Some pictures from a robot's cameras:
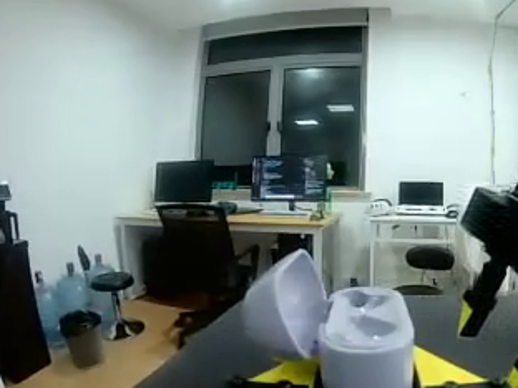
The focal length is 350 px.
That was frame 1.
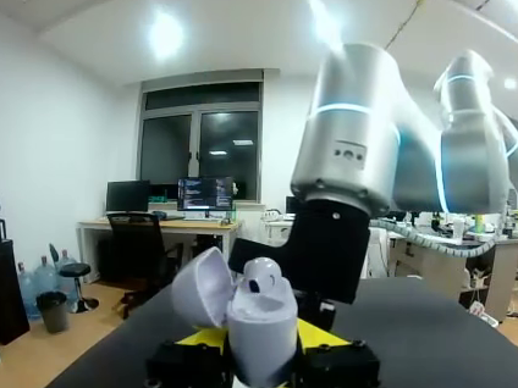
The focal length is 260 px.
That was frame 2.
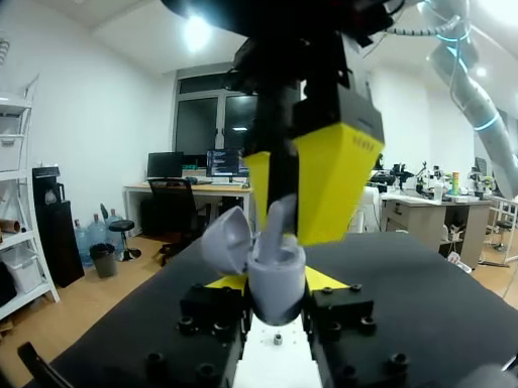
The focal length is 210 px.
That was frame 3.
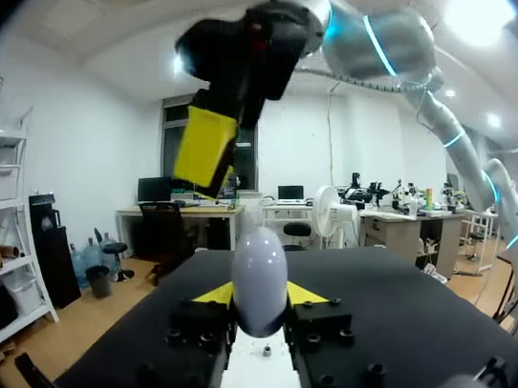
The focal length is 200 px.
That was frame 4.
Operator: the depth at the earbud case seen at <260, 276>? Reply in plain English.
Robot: Roughly 0.08 m from the viewpoint.
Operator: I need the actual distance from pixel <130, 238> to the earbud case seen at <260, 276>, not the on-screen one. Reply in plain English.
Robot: Estimated: 3.05 m.
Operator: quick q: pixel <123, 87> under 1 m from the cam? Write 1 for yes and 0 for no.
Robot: 0
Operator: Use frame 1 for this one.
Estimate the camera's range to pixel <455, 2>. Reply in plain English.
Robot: 2.19 m from the camera.
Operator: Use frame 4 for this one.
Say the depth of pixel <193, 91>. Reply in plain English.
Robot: Its depth is about 2.75 m.
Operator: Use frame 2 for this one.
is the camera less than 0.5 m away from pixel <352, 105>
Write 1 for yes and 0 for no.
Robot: 1
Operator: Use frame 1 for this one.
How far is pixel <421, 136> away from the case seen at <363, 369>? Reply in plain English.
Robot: It's about 2.80 m.
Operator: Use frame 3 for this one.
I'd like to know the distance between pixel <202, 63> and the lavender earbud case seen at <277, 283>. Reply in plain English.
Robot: That's roughly 3.31 m.
